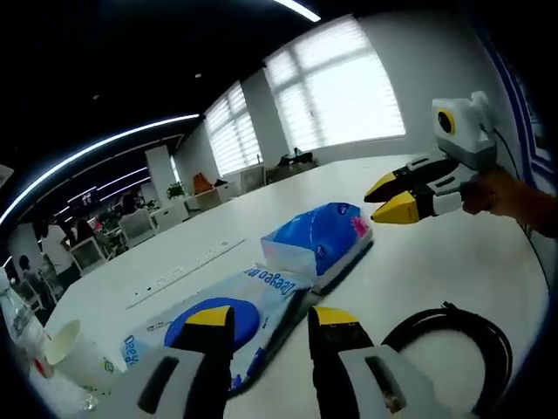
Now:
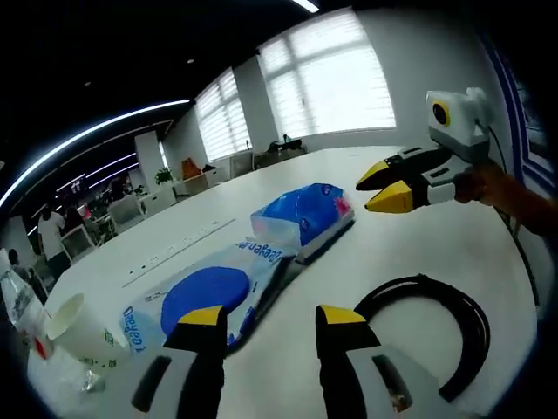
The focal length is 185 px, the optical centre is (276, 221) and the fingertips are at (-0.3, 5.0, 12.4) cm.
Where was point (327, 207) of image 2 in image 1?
[344, 228]
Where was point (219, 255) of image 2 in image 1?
[226, 283]
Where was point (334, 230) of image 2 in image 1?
[352, 255]
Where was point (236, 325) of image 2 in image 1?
[244, 365]
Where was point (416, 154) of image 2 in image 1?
[423, 165]
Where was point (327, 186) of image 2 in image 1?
[343, 205]
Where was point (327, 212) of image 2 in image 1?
[344, 234]
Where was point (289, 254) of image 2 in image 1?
[304, 286]
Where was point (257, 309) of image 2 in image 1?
[267, 349]
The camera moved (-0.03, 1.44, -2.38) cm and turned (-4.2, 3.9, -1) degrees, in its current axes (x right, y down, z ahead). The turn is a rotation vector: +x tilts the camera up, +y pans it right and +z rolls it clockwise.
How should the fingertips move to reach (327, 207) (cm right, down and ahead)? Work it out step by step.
In image 1: (344, 228)
Lens distortion: small
Without the rotation = (344, 228) rotated by (4.2, -3.9, 1) degrees = (330, 215)
Shift in y = 215 - 207 = 8 px, too small to triangulate
Depth by eye ≈ 25.3 cm
Right of the camera ≈ 7.2 cm
Down from the camera ≈ -2.0 cm
From the fingertips = (right, down, depth) - fingertips = (7.2, -2.0, 25.3) - (-0.3, 5.0, 12.4) = (7.5, -7.0, 12.9) cm
Between the fingers? no
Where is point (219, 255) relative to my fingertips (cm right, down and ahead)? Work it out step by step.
In image 1: (226, 283)
Lens distortion: too large to triangulate
Depth by eye ≈ 24.2 cm
Right of the camera ≈ -7.8 cm
Down from the camera ≈ 4.6 cm
From the fingertips = (right, down, depth) - fingertips = (-7.8, 4.6, 24.2) - (-0.3, 5.0, 12.4) = (-7.5, -0.4, 11.8) cm
Between the fingers? no
